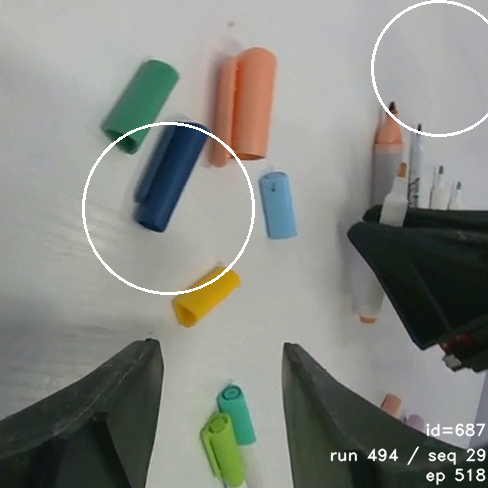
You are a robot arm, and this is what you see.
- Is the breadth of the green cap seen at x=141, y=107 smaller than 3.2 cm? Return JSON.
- {"result": true}
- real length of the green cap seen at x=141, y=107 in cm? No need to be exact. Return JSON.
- {"result_cm": 3}
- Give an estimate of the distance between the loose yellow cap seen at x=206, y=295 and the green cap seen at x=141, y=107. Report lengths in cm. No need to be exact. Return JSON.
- {"result_cm": 8}
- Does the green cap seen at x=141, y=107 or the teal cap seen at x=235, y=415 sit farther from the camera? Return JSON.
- {"result": "teal cap"}
